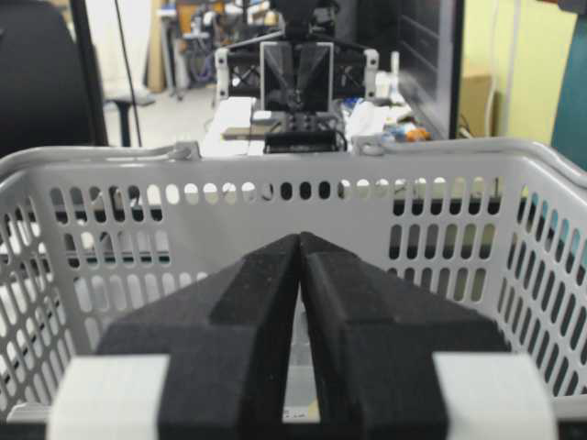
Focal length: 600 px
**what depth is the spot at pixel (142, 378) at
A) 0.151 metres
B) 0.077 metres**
B

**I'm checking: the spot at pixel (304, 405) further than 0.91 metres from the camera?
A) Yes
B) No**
B

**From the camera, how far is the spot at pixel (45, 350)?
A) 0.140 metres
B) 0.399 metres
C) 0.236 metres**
B

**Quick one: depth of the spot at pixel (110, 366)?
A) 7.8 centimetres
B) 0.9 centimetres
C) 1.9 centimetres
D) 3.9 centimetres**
A

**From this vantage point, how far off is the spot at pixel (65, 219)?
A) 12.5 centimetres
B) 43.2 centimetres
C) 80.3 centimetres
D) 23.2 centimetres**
B

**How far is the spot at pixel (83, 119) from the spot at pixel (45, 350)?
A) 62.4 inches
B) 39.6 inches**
B

